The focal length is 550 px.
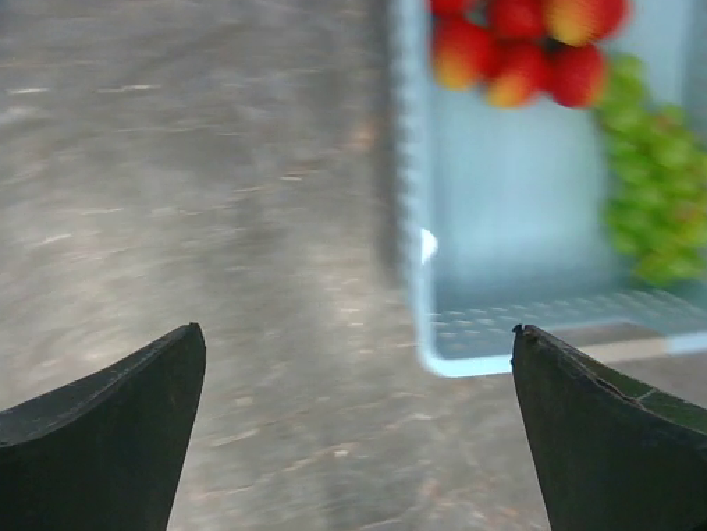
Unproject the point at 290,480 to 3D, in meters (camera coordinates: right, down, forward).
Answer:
(-0.045, 0.153, 0.386)

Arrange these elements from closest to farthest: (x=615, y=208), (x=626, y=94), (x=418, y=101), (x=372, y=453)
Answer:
(x=418, y=101) → (x=626, y=94) → (x=615, y=208) → (x=372, y=453)

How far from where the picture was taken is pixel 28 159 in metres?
0.316

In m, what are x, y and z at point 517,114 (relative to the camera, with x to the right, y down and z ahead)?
(0.104, -0.096, 0.344)

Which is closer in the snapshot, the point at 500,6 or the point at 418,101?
the point at 418,101

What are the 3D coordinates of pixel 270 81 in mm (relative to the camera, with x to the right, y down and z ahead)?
(-49, -109, 323)

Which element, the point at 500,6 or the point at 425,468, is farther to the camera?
the point at 425,468

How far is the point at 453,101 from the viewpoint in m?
0.337

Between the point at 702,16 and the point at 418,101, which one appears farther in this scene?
the point at 702,16

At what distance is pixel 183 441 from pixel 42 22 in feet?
0.908

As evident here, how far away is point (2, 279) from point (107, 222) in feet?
0.238

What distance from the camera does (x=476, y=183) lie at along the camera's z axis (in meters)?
0.351

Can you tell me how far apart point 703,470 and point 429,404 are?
33.0 centimetres

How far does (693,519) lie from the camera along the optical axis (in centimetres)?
6.7

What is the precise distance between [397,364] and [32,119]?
0.270 metres

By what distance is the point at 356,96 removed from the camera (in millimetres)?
332

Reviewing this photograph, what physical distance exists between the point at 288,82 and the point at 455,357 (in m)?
0.187

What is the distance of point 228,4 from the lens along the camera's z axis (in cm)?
31.1

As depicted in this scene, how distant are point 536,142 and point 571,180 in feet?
0.118

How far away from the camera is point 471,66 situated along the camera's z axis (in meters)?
0.299

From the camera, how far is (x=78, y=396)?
9.5cm

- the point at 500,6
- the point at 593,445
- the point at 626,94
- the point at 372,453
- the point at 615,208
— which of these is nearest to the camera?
the point at 593,445

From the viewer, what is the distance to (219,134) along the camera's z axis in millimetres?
326
